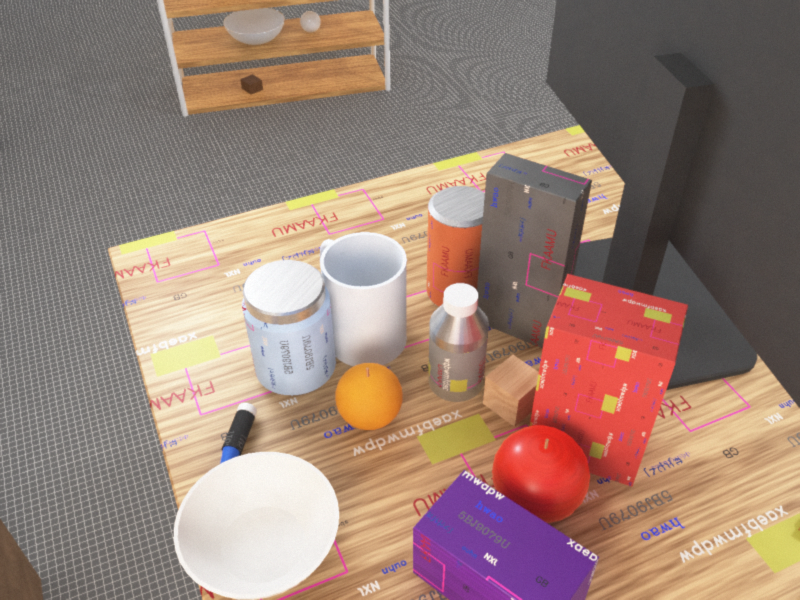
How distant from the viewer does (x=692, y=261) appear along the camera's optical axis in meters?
0.711

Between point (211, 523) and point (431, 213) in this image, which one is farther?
point (431, 213)

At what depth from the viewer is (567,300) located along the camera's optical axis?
0.623m

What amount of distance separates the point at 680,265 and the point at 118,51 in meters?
2.272

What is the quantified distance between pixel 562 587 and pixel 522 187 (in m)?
0.331

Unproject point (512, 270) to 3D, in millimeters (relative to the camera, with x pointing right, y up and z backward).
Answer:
(108, 28, -761)

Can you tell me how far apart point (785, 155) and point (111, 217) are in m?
1.724

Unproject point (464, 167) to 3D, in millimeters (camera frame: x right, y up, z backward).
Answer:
(85, 174, -1039)

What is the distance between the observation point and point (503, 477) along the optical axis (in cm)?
63.4

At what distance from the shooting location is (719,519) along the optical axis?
2.178ft

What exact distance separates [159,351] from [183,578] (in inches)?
24.77

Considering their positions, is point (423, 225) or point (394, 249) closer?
point (394, 249)

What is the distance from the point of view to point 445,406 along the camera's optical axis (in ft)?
2.471

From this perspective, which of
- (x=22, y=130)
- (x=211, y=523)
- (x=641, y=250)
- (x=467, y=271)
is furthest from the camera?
(x=22, y=130)

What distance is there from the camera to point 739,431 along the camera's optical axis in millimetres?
729

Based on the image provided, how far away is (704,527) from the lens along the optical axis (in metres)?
0.659

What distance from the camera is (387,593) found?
2.034ft
